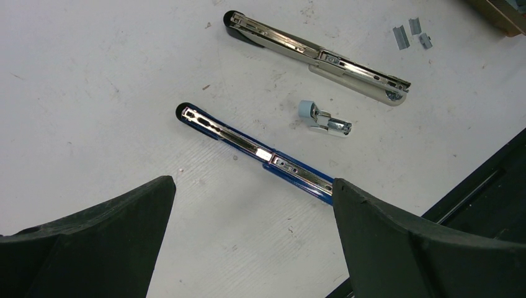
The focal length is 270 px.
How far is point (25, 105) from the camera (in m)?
0.367
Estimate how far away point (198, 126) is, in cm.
36.2
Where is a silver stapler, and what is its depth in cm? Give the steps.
Location: (377, 85)
Edges: (224, 21), (405, 96)
Size in pixels = sqrt((405 - 224)**2 + (96 - 21)**2) = 196 px
Physical size ~ 28.5 cm
Distance = focal length * physical size / size in pixels = 270 * 28.5 / 196 = 39.3 cm
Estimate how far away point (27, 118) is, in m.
0.366
